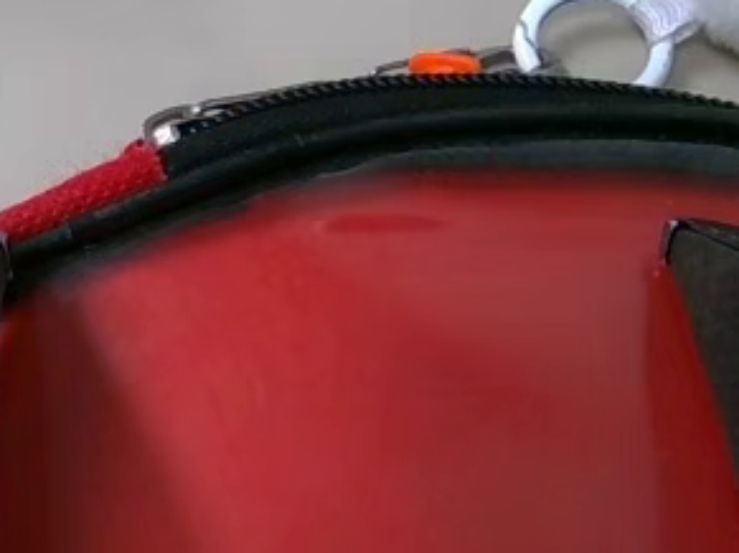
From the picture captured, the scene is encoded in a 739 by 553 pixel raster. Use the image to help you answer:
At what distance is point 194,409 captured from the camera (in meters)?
0.100

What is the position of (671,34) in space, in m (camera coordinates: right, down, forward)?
(0.043, -0.035, 0.149)

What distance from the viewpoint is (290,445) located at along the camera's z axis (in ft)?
0.328

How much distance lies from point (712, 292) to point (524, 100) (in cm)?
3.0

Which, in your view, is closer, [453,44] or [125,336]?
[125,336]

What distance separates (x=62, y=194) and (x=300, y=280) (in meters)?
0.028

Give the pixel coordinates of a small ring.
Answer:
(582, 24)

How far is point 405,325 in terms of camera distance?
10.6 cm

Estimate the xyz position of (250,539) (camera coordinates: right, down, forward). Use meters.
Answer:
(-0.011, 0.025, 0.096)

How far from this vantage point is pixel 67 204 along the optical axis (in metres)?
0.107

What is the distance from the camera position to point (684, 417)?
0.340 feet

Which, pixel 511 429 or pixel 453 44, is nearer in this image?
pixel 511 429

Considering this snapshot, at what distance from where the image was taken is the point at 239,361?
0.337 feet

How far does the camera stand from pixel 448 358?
0.344 ft

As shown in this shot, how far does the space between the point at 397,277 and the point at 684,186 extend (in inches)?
1.37

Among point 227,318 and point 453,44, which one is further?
point 453,44

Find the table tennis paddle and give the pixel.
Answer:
[402, 435]

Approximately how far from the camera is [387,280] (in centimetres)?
10.8
